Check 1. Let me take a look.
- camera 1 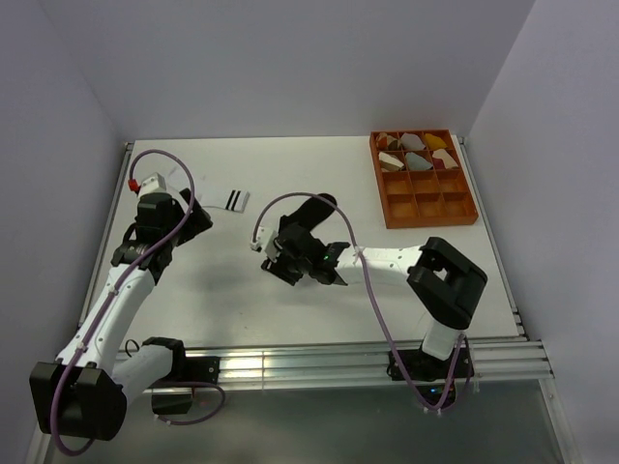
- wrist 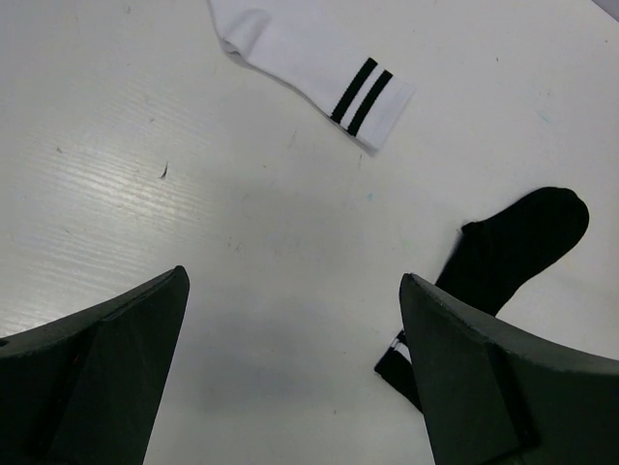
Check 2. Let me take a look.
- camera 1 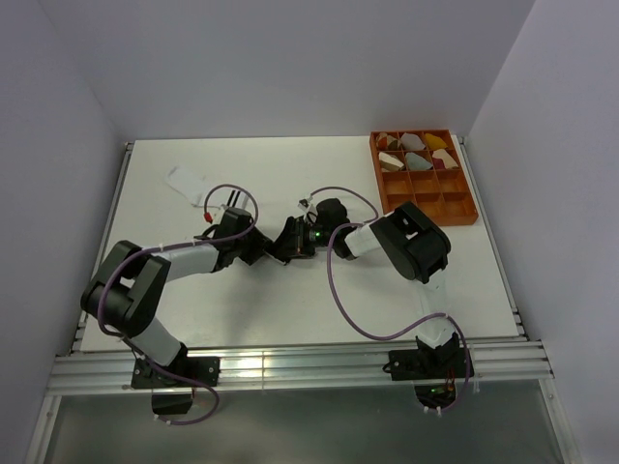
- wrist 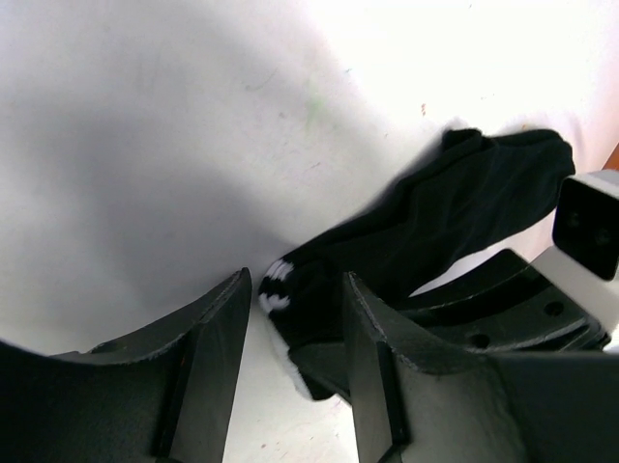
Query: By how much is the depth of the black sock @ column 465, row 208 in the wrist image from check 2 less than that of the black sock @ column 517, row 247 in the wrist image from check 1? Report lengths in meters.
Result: 0.178 m
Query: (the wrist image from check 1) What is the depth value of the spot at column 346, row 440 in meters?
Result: 0.328 m
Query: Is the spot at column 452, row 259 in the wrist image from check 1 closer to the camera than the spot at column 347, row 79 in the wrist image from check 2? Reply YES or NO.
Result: NO
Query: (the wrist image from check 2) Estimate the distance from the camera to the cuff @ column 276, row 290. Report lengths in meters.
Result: 0.156 m
